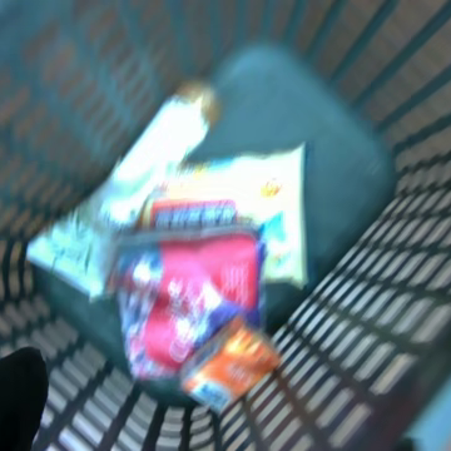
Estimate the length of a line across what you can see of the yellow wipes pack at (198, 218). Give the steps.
Real span ~ 15.2 cm
Edges: (140, 220), (302, 216)
Apparent span = sqrt((302 - 140)**2 + (220 - 216)**2) = 162 px
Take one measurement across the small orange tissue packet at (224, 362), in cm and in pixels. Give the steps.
Real span ~ 5.3 cm
Edges: (207, 343), (248, 389)
Apparent span = sqrt((248 - 207)**2 + (389 - 343)**2) = 62 px
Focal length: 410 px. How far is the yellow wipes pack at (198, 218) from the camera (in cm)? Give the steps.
Depth = focal length * real span / apparent span = 410 * 15.2 / 162 = 38.5 cm
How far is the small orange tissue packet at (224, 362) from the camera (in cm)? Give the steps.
Depth = focal length * real span / apparent span = 410 * 5.3 / 62 = 35.0 cm
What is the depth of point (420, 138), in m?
0.38
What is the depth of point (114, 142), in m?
0.36
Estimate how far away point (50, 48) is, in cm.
22.1
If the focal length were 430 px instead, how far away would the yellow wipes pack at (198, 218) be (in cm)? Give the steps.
Depth = focal length * real span / apparent span = 430 * 15.2 / 162 = 40.3 cm
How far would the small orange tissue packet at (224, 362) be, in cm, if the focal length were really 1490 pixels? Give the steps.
Depth = focal length * real span / apparent span = 1490 * 5.3 / 62 = 127.4 cm
